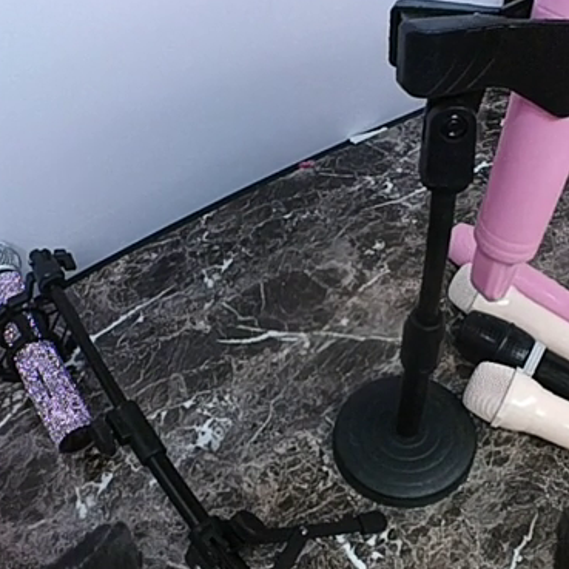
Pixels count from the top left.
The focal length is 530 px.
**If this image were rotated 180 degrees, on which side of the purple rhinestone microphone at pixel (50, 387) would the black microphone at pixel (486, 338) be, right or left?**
left

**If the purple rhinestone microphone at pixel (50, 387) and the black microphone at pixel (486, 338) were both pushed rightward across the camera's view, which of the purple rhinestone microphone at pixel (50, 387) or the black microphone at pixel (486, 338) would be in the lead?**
the black microphone

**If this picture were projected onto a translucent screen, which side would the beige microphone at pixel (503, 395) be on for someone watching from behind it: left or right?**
left

